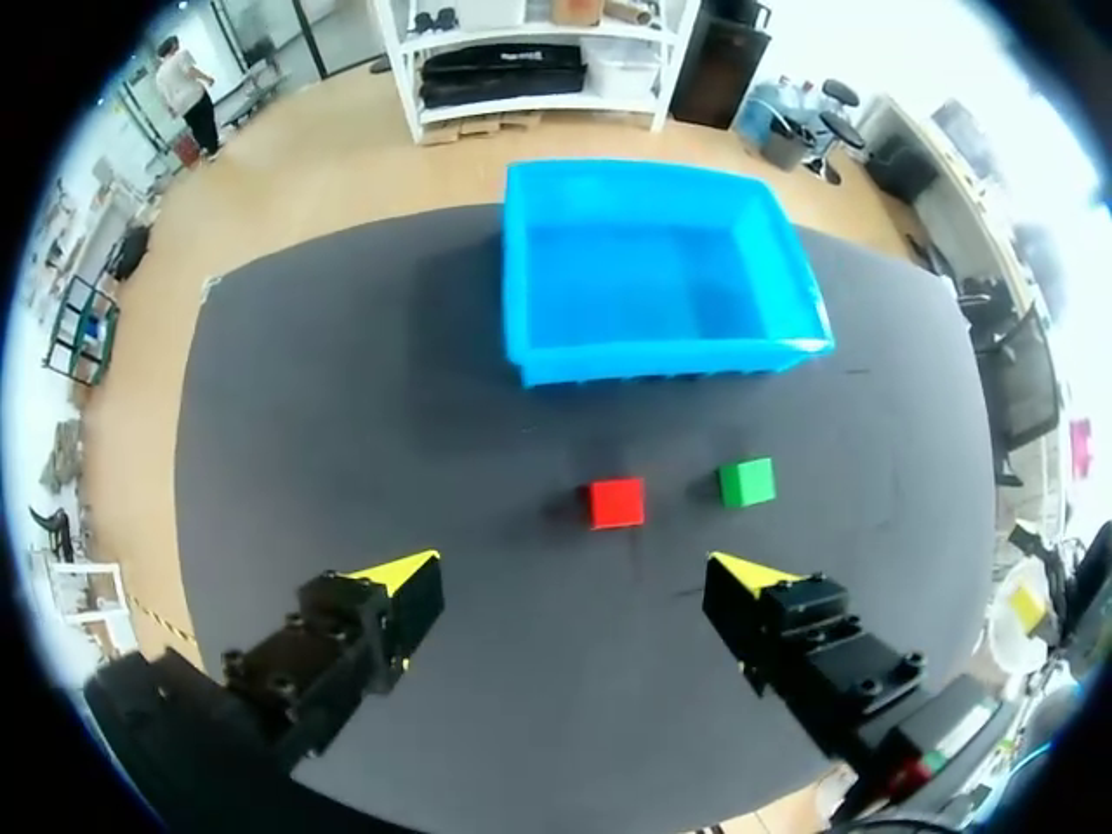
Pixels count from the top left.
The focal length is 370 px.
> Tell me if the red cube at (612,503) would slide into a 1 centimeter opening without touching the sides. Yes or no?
no
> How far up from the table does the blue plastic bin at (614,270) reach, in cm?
7.4 centimeters
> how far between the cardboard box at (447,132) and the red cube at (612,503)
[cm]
172.8 centimeters
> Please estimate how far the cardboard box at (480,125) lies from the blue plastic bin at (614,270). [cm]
153.7 centimeters
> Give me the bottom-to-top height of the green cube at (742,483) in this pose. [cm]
2.9 centimeters
